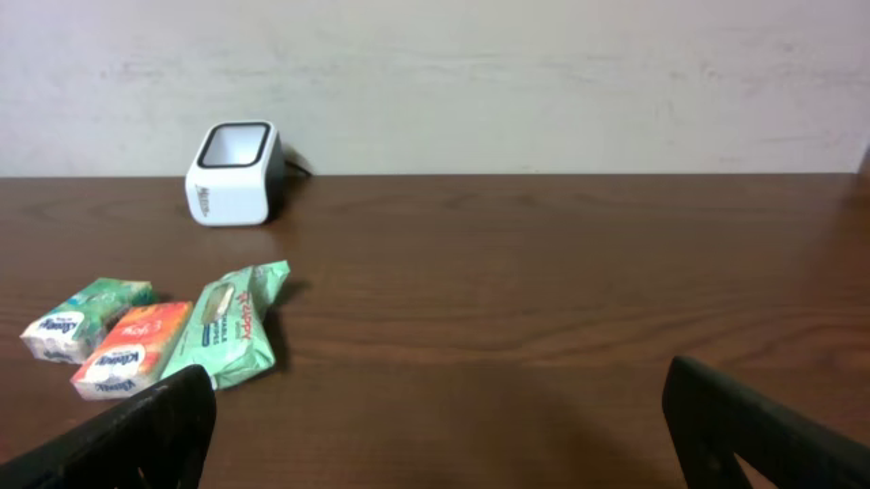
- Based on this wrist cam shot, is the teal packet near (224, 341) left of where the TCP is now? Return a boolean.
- true
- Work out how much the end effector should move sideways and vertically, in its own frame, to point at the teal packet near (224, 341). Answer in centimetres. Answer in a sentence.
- The sideways and vertical offset from the gripper's axis to the teal packet near (224, 341) is 13.8 cm to the left and 10.9 cm down.
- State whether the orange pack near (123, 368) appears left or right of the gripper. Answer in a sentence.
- From the hand's current position, the orange pack near (123, 368) is to the left.
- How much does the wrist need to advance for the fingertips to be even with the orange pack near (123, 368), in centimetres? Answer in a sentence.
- Only counting the approach direction, the orange pack near (123, 368) is forward of the fingertip plane by 14.8 cm.
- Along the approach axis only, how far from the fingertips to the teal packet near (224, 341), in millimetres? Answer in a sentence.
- The remaining forward travel before the fingers are even with the teal packet near (224, 341) is 165 mm.
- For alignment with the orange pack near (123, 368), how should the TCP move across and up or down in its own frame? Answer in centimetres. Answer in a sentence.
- The in-plane displacement from the gripper axis to the orange pack near (123, 368) amounts to 19.8 cm to the left and 11.9 cm down.
